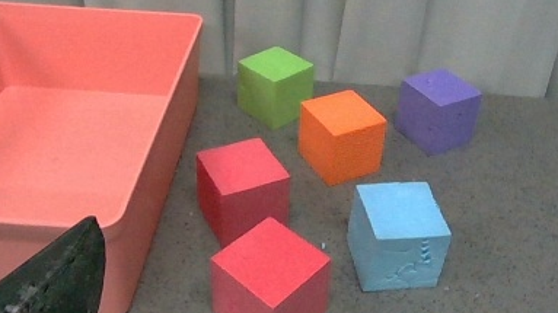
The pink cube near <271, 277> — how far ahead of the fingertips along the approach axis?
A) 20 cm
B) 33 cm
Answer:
A)
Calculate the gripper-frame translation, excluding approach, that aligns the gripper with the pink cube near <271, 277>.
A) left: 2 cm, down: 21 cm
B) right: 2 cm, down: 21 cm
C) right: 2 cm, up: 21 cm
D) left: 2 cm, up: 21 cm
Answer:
A)
